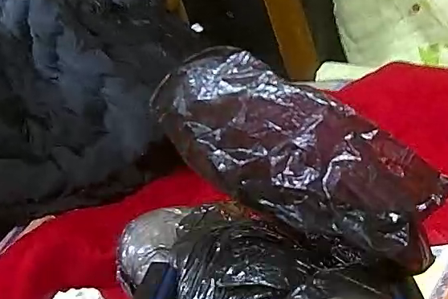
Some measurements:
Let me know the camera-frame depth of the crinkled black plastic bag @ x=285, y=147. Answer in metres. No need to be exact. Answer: 0.12 m
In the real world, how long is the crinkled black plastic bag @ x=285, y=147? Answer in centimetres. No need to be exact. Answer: 7 cm
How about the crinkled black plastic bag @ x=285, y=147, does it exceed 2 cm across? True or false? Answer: true
